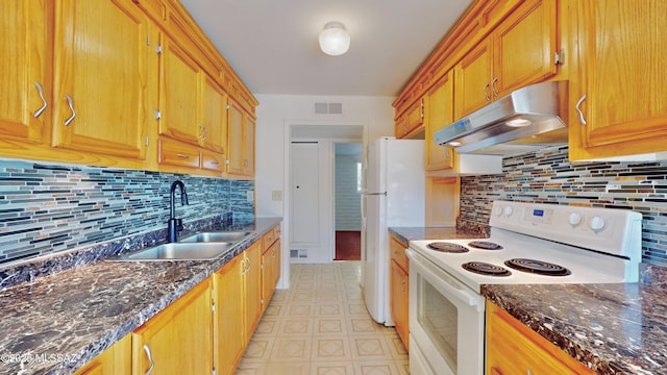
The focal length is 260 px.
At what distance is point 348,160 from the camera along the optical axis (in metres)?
6.88

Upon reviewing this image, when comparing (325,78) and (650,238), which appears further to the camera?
(325,78)

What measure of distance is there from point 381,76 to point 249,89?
1.47 m

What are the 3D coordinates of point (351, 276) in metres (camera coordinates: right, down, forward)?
(0.25, 1.21, 3.49)

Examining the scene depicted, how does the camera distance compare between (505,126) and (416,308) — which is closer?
(505,126)

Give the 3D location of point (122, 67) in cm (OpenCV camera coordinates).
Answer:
(-86, -49, 105)

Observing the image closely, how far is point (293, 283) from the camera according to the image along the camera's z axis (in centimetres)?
320

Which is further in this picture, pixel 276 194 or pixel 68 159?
pixel 276 194

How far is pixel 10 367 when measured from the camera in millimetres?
479

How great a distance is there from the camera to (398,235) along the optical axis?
1.90 meters

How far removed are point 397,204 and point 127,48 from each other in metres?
1.92

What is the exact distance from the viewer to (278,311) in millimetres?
2479

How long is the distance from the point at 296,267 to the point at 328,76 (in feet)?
8.92

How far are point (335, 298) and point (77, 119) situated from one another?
255 centimetres

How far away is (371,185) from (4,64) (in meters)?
2.11

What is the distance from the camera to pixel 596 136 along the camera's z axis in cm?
82

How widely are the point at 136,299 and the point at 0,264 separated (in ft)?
1.70

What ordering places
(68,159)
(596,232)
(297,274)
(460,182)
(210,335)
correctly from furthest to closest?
1. (297,274)
2. (460,182)
3. (210,335)
4. (596,232)
5. (68,159)

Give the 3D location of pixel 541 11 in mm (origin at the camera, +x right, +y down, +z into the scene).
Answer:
(842, -711, 1043)

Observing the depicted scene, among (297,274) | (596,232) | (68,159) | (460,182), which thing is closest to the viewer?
(68,159)

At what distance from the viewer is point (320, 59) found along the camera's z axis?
7.16ft

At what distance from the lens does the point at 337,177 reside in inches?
273

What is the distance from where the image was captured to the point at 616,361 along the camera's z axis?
49cm
